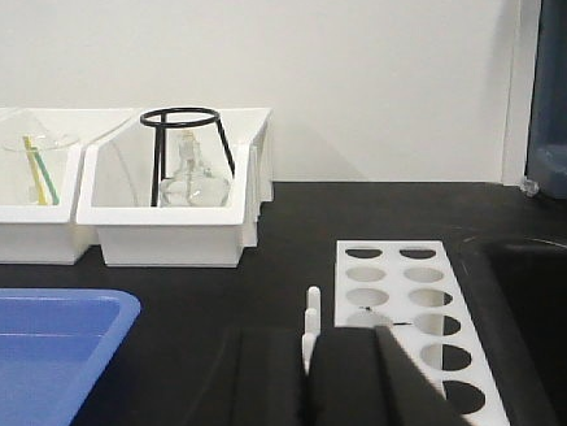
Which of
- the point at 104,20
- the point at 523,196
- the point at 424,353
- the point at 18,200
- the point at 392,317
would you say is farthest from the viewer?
the point at 104,20

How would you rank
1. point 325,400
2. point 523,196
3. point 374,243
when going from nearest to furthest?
point 325,400 → point 374,243 → point 523,196

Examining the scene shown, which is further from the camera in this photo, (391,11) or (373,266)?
(391,11)

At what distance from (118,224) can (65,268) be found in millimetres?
89

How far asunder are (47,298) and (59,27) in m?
0.46

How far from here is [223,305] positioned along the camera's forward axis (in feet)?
1.80

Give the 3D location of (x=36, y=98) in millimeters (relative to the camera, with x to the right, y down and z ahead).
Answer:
(-329, -154, 869)

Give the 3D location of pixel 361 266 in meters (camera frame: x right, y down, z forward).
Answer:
(0.047, 0.033, 0.387)

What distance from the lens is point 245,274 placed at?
0.60 m

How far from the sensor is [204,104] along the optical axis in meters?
0.84

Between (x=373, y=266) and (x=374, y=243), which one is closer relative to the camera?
(x=373, y=266)

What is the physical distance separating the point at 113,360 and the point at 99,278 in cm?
14.3

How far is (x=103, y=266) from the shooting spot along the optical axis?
2.062ft

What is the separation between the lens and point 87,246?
25.95 inches

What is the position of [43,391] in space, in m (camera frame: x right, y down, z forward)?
(-0.161, 0.120, 0.442)

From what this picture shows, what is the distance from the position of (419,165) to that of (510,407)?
1.546 ft

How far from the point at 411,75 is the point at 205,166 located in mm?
295

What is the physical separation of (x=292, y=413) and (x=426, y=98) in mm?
760

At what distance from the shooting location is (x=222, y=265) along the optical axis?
616 mm

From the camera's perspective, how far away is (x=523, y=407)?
0.41 metres

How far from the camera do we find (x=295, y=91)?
2.701 ft

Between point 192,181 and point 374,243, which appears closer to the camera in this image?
point 374,243

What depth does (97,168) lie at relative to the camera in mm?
613
